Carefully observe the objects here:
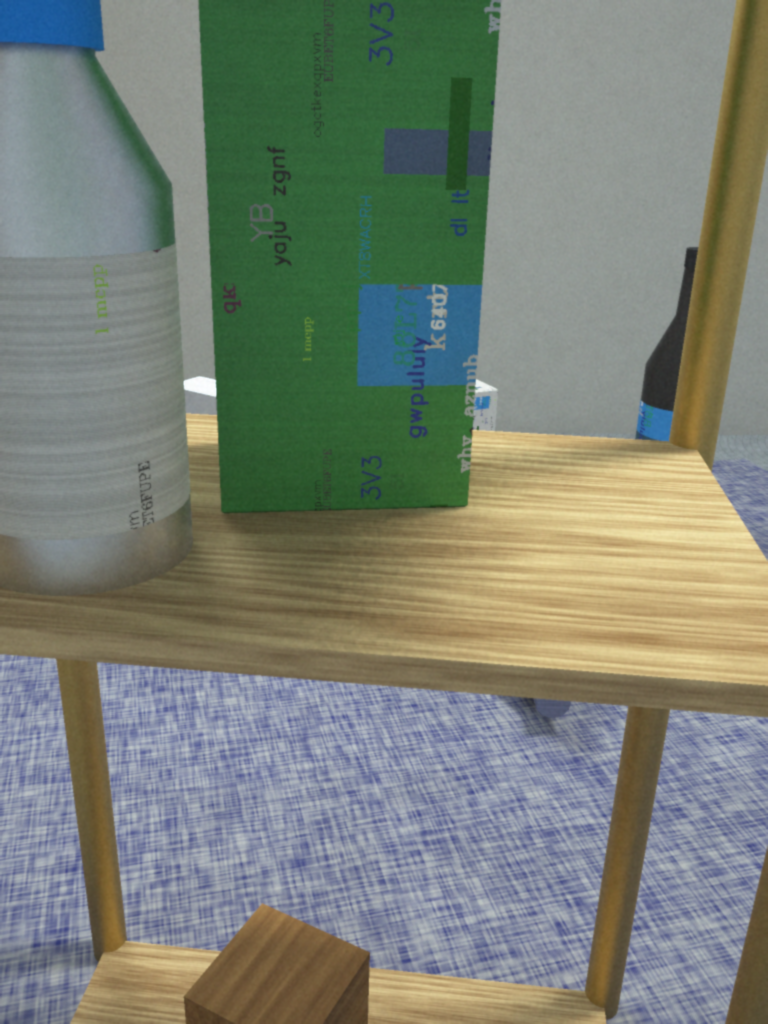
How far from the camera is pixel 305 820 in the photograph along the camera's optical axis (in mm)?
581

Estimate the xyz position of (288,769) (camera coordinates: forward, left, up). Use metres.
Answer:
(0.626, 0.064, -0.174)

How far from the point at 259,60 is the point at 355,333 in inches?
2.84

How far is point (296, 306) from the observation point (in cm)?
25.3

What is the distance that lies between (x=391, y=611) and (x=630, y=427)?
4.117 m

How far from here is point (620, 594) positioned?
9.21 inches

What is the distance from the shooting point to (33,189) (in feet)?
0.623

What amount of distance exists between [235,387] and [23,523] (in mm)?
71

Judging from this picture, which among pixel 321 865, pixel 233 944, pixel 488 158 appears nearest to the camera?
pixel 488 158

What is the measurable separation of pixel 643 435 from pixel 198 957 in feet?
2.177

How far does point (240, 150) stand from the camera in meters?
0.236

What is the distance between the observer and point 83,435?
21.2 cm

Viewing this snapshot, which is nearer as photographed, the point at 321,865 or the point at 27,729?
the point at 321,865

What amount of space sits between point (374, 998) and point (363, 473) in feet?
1.010

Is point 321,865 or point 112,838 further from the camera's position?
point 321,865

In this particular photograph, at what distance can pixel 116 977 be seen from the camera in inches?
18.19

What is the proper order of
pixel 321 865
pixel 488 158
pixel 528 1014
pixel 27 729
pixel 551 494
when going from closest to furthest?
pixel 488 158
pixel 551 494
pixel 528 1014
pixel 321 865
pixel 27 729

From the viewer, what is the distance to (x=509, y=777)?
624 mm

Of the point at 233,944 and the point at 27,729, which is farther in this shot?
the point at 27,729

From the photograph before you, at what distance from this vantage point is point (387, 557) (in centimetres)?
25.0

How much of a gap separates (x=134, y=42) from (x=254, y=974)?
374.9 cm

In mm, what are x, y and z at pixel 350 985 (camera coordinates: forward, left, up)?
(397, 14, -203)

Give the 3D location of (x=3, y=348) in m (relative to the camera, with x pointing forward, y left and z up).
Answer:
(0.202, 0.083, 0.036)
